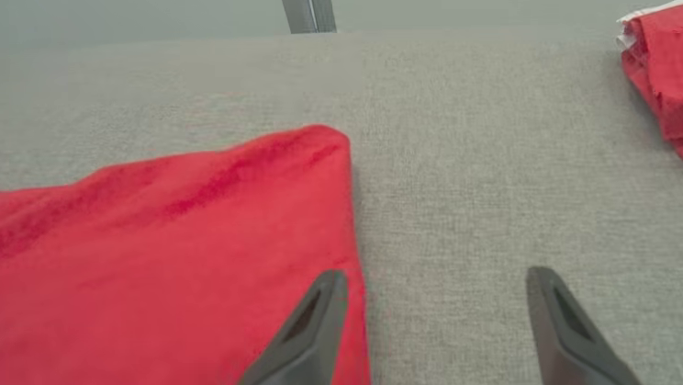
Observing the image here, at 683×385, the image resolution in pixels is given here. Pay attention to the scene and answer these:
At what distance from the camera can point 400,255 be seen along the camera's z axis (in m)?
0.209

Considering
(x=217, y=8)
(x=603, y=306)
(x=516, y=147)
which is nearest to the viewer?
(x=603, y=306)

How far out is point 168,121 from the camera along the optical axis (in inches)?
12.89

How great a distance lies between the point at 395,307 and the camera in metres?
0.190

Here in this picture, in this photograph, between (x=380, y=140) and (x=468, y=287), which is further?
(x=380, y=140)

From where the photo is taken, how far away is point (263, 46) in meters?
0.391

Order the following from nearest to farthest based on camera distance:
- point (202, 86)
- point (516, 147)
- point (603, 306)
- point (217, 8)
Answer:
point (603, 306)
point (516, 147)
point (202, 86)
point (217, 8)

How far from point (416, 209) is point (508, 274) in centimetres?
5.8

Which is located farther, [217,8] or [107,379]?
[217,8]

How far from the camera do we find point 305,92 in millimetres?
324

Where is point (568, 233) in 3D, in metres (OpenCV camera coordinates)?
(0.108, 0.019, 0.201)

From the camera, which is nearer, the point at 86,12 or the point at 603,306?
the point at 603,306

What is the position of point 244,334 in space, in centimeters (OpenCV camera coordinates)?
(-3.8, 5.7, 18.3)

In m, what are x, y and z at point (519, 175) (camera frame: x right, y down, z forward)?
(0.095, -0.010, 0.234)

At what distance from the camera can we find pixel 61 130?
34.3cm

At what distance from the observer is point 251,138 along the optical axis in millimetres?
294

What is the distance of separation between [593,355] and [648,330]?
0.120m

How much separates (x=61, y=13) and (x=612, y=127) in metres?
0.794

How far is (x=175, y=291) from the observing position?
0.202 metres

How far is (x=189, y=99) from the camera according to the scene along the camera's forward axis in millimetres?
344

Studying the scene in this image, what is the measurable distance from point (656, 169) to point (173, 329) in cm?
24.9

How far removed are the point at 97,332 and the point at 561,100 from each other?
27.8cm

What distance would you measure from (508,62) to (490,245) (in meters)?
0.172
